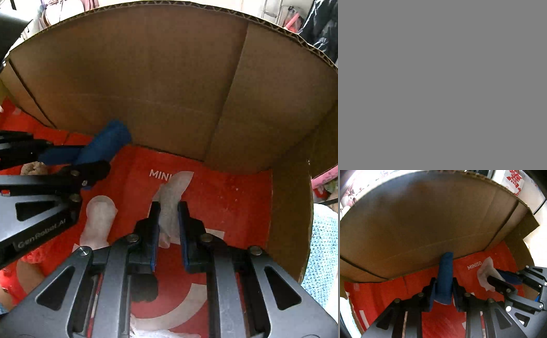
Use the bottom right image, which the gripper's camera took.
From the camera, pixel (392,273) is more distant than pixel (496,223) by 0.032 m.
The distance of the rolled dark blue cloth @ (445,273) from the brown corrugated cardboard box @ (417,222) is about 0.080 m.
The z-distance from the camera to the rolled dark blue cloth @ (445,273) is 0.110 m.
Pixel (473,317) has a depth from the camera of 0.048 m.
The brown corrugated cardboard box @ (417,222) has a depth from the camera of 0.047 m.
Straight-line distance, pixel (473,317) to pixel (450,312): 0.081 m.
